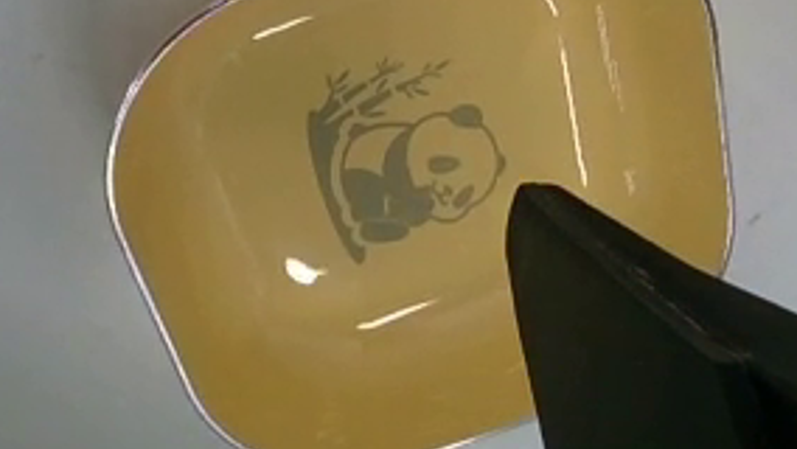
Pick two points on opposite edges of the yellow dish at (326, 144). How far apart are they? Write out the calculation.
Physical size ≈ 14.4 cm
Edge pixels: (147, 291), (716, 90)
Apparent size = √((716 − 147)² + (291 − 90)²) = 603 px
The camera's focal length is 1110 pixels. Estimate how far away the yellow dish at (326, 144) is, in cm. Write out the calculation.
Distance = focal length × physical size / apparent size = 1110 × 14.4 / 603 = 26.5 cm
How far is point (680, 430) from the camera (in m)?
0.089
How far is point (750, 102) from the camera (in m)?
0.300
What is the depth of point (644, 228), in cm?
29.6
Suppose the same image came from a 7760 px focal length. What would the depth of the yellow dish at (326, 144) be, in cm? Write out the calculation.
Distance = focal length × physical size / apparent size = 7760 × 14.4 / 603 = 185.3 cm
